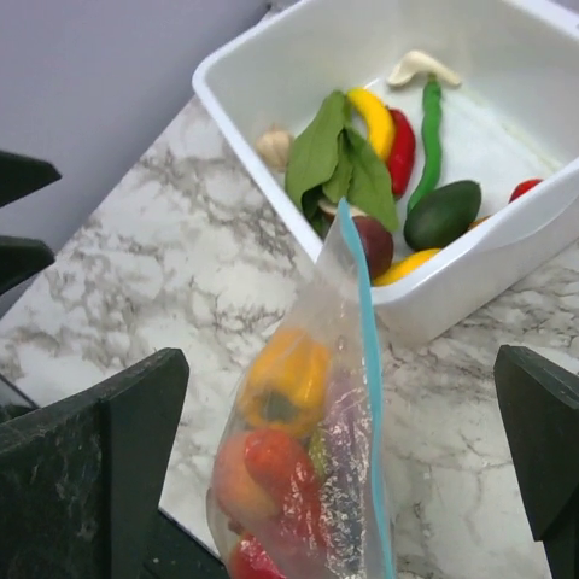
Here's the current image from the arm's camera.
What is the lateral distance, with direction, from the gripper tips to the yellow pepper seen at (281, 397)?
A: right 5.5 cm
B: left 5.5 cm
B: left 5.5 cm
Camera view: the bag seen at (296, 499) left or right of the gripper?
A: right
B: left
B: left
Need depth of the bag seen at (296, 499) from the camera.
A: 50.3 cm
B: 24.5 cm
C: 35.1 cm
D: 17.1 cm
C: 35.1 cm
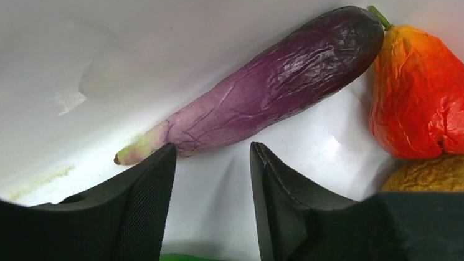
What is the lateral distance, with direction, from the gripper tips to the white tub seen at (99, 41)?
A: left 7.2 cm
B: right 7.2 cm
A: left 7.2 cm
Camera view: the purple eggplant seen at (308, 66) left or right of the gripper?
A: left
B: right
B: right
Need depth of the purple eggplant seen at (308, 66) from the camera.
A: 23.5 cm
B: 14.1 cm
B: 14.1 cm
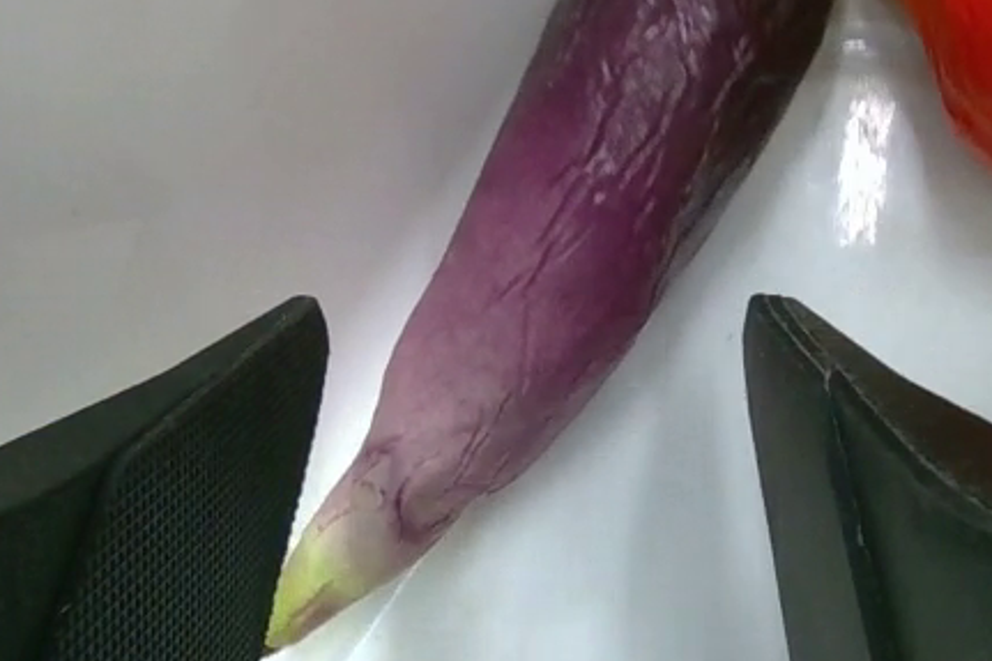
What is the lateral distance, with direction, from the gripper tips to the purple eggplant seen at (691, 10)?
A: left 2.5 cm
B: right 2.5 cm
B: right 2.5 cm
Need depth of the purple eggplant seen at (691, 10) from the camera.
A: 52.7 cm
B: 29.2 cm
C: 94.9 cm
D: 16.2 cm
D: 16.2 cm
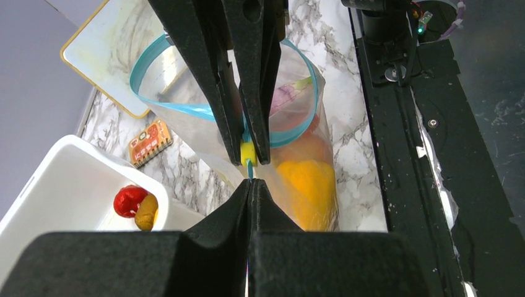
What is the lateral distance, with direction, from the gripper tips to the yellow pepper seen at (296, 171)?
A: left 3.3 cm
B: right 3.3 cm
B: right 3.3 cm
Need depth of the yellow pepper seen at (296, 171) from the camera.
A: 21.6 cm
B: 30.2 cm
A: 21.6 cm
